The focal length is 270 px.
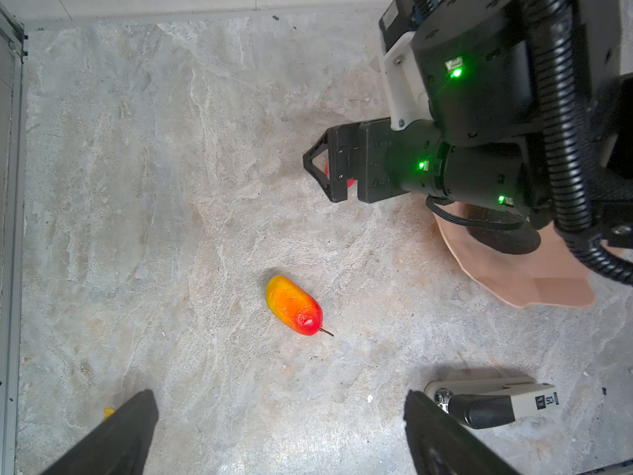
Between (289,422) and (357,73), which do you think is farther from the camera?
(357,73)

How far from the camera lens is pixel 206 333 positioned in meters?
0.330

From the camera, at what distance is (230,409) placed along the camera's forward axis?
31.8 centimetres

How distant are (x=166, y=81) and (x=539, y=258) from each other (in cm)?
60.9

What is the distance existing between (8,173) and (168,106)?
0.239 m

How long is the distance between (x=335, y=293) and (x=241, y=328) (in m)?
0.134

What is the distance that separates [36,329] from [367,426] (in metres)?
0.443

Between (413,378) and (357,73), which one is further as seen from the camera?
(357,73)

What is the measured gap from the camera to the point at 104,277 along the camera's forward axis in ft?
1.053

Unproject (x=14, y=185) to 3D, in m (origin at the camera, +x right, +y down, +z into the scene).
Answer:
(-0.423, -0.069, 0.324)

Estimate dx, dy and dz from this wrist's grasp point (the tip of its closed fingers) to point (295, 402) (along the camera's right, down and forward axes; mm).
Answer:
(-16, 144, 243)

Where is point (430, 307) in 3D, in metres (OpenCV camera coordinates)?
(0.157, 0.093, 0.396)

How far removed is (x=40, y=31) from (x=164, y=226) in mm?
364

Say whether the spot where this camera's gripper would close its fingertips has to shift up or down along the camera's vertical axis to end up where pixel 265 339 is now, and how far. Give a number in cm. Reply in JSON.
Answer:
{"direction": "down", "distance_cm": 7.3}

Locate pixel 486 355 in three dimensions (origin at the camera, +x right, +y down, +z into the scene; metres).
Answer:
(0.233, 0.154, 0.399)

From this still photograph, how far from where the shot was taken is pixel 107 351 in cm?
30.7

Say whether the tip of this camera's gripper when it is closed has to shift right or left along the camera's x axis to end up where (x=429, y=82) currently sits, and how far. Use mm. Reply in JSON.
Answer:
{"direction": "right", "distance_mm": 75}

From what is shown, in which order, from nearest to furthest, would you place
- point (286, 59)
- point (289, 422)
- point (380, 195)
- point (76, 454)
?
point (76, 454), point (380, 195), point (289, 422), point (286, 59)

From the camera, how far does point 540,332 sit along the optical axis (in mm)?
423

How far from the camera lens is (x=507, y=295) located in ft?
1.219

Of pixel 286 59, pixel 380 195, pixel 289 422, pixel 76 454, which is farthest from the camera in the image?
pixel 286 59

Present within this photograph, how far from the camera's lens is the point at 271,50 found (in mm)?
433

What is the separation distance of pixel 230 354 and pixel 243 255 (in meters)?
0.121

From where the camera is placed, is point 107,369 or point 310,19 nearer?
point 107,369

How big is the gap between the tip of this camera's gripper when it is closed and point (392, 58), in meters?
0.230

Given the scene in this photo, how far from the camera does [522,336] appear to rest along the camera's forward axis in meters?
0.416

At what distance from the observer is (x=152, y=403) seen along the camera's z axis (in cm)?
8.1
